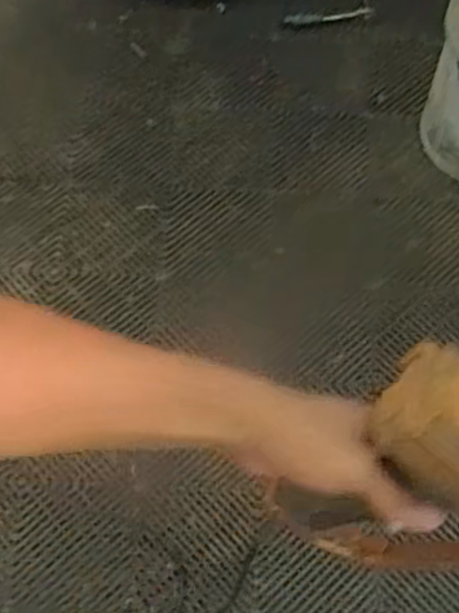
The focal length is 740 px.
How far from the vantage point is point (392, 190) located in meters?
1.51

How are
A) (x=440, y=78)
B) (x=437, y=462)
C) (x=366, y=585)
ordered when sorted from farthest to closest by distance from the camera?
1. (x=440, y=78)
2. (x=366, y=585)
3. (x=437, y=462)

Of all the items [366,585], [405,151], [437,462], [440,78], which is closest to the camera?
[437,462]

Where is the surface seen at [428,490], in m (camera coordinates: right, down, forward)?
(0.119, 0.111, 0.437)

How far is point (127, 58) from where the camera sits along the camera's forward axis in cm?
159.4

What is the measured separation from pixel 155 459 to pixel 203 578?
215 millimetres

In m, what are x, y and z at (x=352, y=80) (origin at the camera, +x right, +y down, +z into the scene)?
(0.266, -0.486, 1.634)

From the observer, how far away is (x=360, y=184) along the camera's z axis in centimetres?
153.9

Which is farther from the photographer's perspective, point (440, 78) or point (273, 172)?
point (273, 172)

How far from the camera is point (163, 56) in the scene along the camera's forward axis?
5.287 ft

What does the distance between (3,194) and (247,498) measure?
779 millimetres

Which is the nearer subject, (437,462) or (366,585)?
(437,462)

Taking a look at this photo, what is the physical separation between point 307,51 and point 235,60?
0.16m

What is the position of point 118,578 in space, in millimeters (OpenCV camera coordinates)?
(-187, 458, 1225)

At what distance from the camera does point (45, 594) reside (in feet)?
3.95

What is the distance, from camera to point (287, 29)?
1.66 metres

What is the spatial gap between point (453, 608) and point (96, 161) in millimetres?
1058

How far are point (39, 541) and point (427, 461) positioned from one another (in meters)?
0.96

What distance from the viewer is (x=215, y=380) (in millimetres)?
419

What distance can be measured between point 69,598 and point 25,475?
0.21m

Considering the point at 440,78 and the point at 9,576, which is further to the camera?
the point at 440,78

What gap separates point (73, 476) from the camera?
1236 millimetres

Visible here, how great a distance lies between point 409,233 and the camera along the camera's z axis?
1.50 meters
